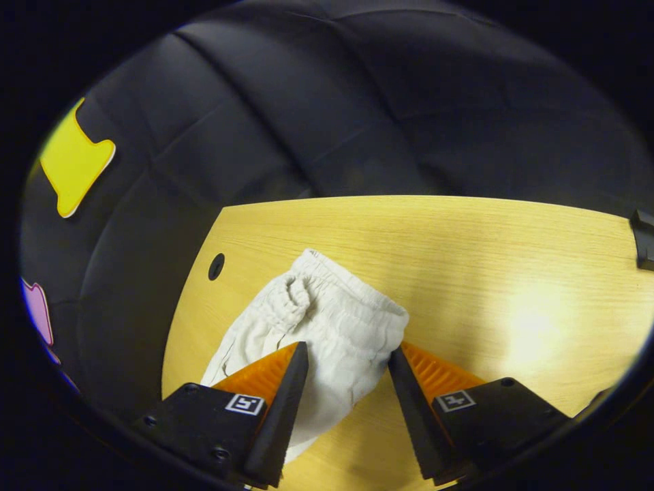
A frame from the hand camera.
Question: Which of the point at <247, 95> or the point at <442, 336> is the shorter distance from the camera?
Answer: The point at <442, 336>

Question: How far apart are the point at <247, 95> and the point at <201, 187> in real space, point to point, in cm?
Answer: 25.1 centimetres

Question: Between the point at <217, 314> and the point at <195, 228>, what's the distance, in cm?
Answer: 23.6 centimetres

